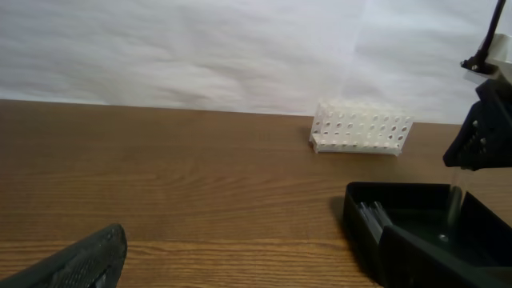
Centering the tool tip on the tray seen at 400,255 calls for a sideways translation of 4.8 centimeters to the right.
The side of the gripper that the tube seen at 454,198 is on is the right.
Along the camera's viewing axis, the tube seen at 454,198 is 32.7 centimeters out.
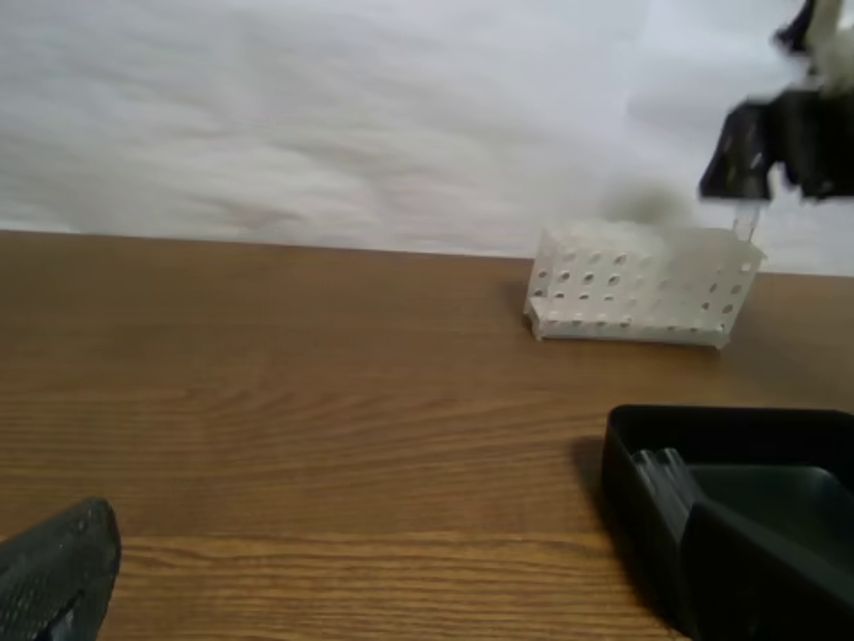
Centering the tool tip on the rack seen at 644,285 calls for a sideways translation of 19.9 centimeters to the right.
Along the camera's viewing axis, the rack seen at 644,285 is 48.7 centimeters out.
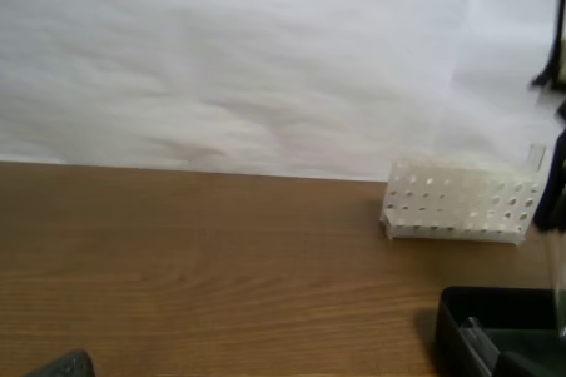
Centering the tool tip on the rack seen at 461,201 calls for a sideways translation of 19.5 centimeters to the right.
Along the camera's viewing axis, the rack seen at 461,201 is 48.7 centimeters out.
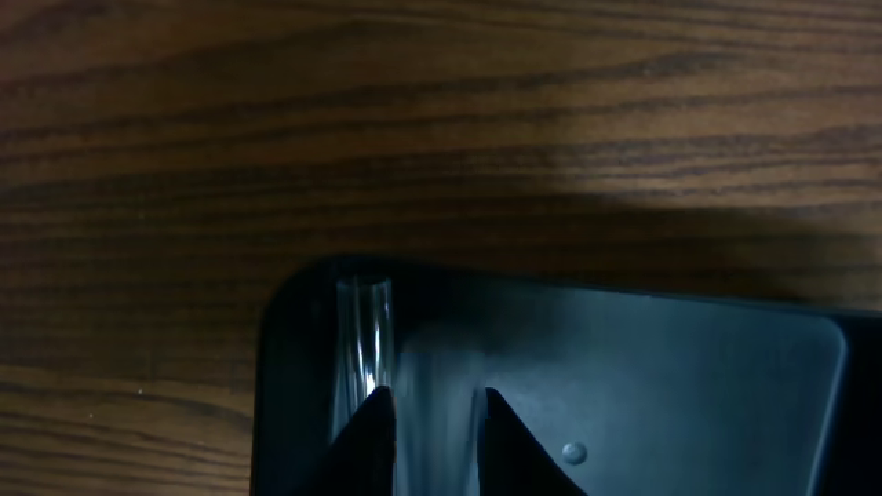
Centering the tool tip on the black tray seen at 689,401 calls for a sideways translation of 8.3 centimeters to the right.
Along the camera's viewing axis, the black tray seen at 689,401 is 14.6 centimeters out.
